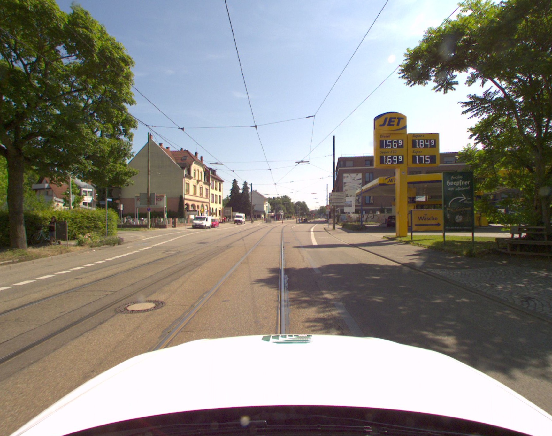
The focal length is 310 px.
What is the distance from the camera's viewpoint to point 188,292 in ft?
20.6

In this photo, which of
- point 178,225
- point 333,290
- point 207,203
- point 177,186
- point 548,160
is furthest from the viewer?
point 207,203

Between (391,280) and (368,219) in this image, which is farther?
(368,219)

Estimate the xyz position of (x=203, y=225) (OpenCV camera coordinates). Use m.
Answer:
(-10.46, 1.14, 45.16)

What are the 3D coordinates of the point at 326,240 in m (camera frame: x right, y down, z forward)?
(3.31, 1.46, 20.35)

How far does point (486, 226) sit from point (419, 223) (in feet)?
58.5

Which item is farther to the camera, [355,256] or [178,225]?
[178,225]

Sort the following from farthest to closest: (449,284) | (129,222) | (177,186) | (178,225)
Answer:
(177,186) > (178,225) > (129,222) > (449,284)

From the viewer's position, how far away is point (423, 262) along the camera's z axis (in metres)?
9.79

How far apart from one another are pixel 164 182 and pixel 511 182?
5454 cm

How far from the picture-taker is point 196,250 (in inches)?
567

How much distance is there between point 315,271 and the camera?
338 inches

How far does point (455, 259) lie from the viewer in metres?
10.0

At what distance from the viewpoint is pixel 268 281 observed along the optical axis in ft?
23.7

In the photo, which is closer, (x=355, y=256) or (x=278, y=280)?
(x=278, y=280)

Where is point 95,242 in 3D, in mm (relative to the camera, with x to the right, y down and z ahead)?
(-9304, 1272, 16142)

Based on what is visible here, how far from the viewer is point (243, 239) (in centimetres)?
2143

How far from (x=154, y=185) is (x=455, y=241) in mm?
54306

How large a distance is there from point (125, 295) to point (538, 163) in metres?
13.5

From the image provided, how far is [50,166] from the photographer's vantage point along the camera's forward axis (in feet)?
45.0

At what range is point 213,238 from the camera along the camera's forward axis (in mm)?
23166

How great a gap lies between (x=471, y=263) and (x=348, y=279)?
4528 mm

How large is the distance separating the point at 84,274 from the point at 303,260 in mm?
6517
